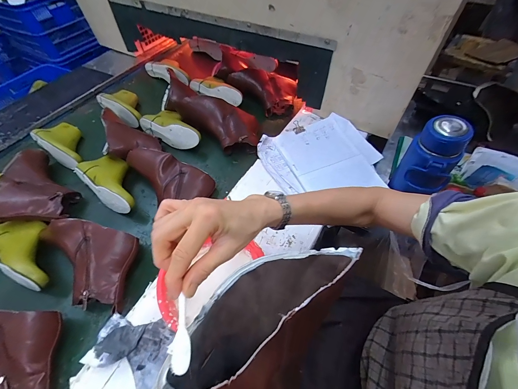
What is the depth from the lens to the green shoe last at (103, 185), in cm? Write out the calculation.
Edges: (80, 162), (128, 213)
True span across the view ≈ 18.6 cm
Span in the image = √((128 - 80)² + (213 - 162)²) = 70 px
Focal length ≈ 240 px
Distance from the camera = focal length · true span / span in the image = 240 · 18.6 / 70 = 63.8 cm
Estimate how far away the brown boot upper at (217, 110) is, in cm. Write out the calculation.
Edges: (165, 91), (257, 143)
True span across the view ≈ 33.9 cm
Span in the image = √((257 - 165)² + (143 - 91)²) = 106 px
Distance from the camera = focal length · true span / span in the image = 240 · 33.9 / 106 = 76.8 cm
